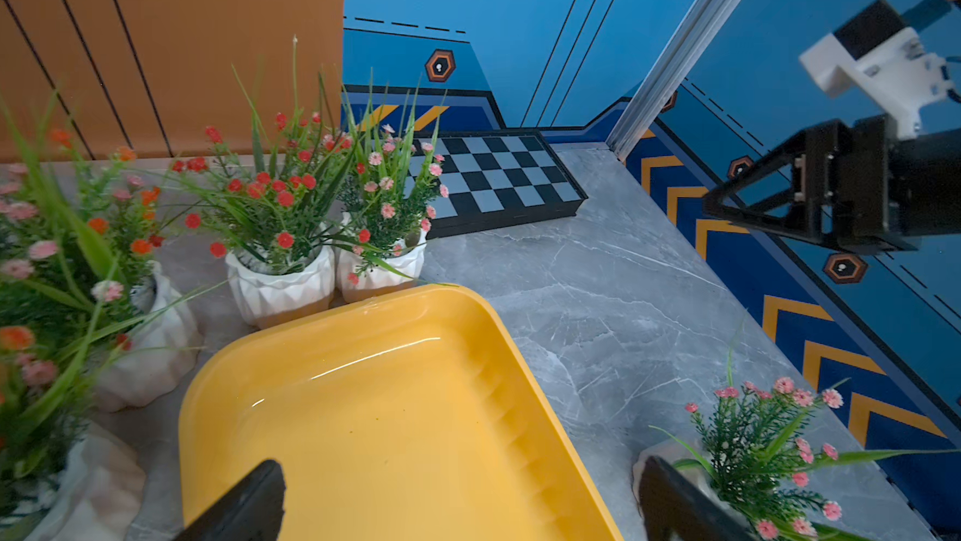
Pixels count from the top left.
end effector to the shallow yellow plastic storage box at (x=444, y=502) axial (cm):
13
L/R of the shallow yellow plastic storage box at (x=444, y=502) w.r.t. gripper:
left
